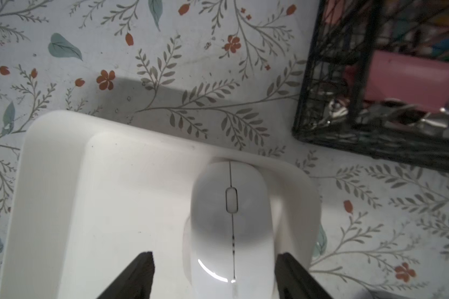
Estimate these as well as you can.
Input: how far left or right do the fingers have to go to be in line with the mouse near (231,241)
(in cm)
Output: 0.7 centimeters to the right
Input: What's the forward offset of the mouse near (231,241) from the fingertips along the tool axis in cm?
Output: 1.9 centimeters
